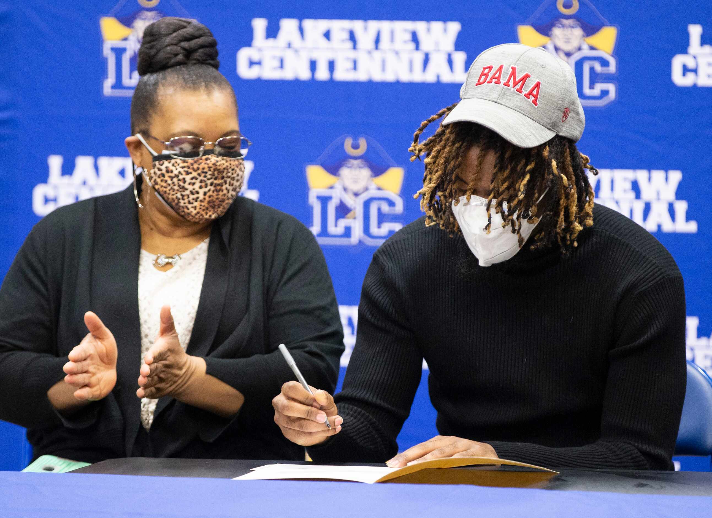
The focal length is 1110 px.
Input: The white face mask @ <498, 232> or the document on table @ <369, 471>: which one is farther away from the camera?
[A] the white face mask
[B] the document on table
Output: A
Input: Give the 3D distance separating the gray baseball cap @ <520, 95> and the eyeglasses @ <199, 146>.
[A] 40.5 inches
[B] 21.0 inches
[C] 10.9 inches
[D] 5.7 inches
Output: B
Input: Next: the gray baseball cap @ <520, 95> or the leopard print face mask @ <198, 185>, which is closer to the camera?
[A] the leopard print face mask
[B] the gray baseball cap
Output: B
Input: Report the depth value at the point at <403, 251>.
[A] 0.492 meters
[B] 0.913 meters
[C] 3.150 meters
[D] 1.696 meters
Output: D
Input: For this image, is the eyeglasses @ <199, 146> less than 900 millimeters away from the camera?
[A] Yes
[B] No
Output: B
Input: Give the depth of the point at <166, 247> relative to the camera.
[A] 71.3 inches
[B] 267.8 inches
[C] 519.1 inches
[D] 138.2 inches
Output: A
